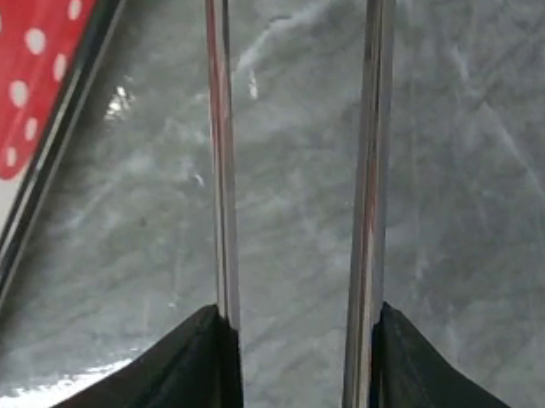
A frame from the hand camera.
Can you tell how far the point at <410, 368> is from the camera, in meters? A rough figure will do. 0.10
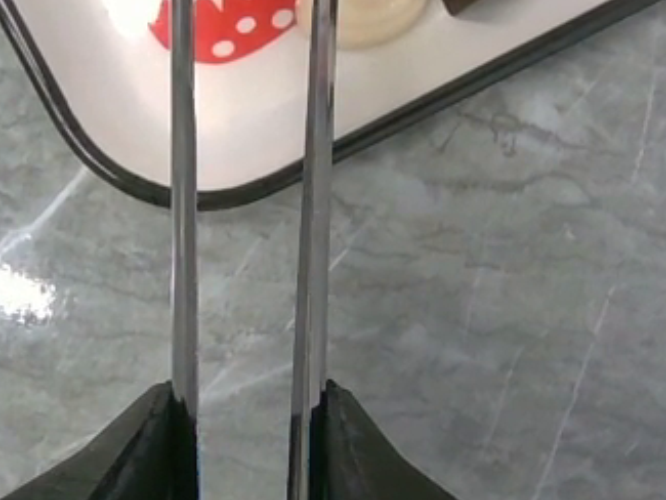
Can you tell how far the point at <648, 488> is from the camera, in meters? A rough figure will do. 0.27
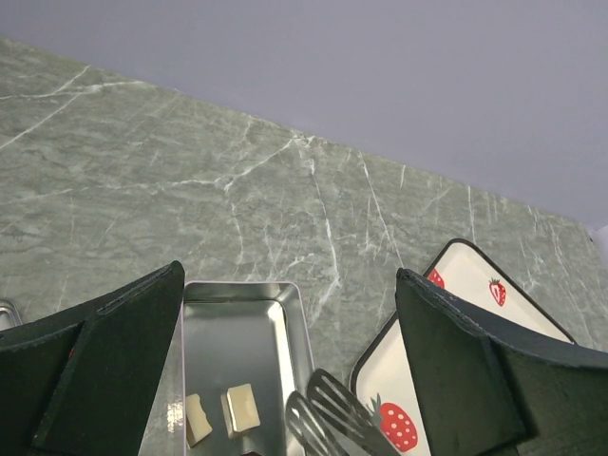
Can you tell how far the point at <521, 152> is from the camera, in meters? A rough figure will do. 0.65
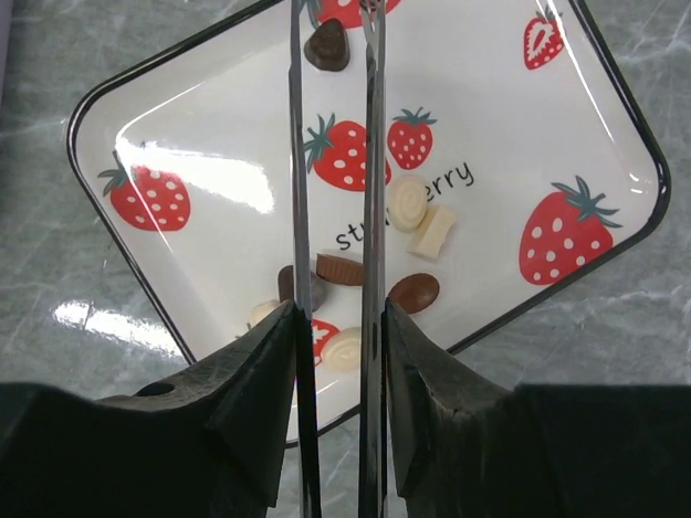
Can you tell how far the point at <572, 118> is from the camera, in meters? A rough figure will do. 0.31
